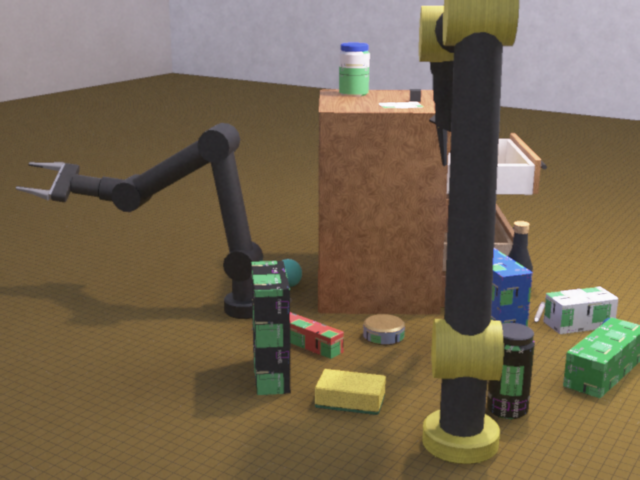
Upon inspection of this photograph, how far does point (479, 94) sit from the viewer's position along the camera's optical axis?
4.178 feet

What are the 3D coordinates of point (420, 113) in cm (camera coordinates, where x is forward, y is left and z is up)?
(177.4, -20.6, 25.9)

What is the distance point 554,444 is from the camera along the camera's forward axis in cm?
141.7

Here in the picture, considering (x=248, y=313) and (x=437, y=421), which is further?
(x=248, y=313)

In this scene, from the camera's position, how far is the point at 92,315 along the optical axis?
190.3cm

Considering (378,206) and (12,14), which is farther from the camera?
(12,14)

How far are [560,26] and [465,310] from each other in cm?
320.5

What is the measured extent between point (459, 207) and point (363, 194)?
54.0 cm

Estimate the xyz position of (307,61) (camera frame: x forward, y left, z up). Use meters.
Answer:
(4.986, 0.072, 1.027)

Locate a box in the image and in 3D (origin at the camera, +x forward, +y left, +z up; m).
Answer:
[579, 309], at (1.815, -0.543, -0.146)

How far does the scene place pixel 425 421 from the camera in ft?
4.652

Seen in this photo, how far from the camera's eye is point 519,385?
1466 mm

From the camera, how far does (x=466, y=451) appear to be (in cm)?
135.0

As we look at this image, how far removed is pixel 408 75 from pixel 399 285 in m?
2.958

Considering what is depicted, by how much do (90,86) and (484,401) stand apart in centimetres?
411.0

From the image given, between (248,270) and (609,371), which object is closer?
(609,371)

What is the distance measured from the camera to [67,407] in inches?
59.99

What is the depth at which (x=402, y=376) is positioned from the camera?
163.9cm
